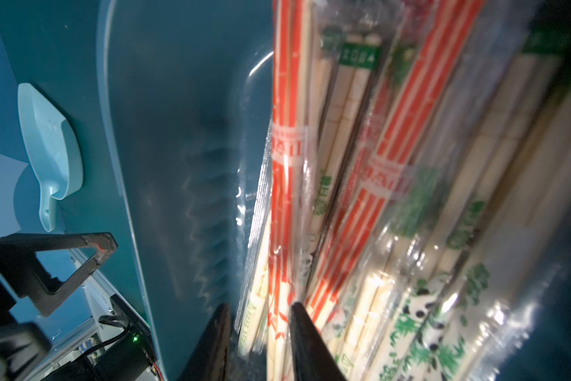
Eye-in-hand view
Looking at this frame, should the TCP go left to align with the light blue scoop at <49, 135>? Return JSON. -> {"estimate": true}
Compute the up-down displacement of the light blue scoop at <49, 135> from the gripper's pointing axis in the gripper's frame. Report lengths in cm. Return JSON. Use signs: + is up. -> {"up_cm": 1.1}
